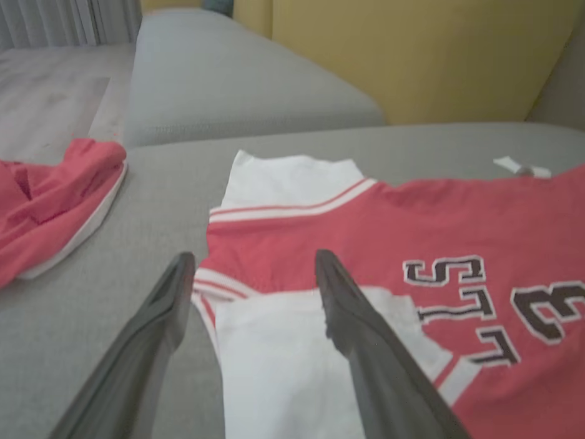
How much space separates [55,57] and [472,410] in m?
3.360

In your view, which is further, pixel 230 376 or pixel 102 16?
pixel 102 16

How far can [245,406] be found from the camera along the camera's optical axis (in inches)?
5.71

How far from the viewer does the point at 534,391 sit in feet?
0.556

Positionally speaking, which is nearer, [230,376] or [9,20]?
[230,376]

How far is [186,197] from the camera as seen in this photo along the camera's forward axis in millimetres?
280

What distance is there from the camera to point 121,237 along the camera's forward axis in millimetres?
230

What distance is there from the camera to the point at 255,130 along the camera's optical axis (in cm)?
58.7

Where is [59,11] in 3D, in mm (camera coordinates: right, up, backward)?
(-2164, 1964, -2589)

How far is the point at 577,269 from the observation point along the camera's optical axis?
10.19 inches

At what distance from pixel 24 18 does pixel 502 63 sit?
12.423ft

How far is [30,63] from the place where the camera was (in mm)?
2160

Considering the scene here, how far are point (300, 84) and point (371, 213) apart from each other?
1.681 feet

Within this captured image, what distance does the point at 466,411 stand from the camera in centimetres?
15.2

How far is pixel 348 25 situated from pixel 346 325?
978 mm

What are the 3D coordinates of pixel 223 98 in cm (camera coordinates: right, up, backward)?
(-13.7, 23.8, -59.9)

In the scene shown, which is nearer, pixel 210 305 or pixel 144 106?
pixel 210 305
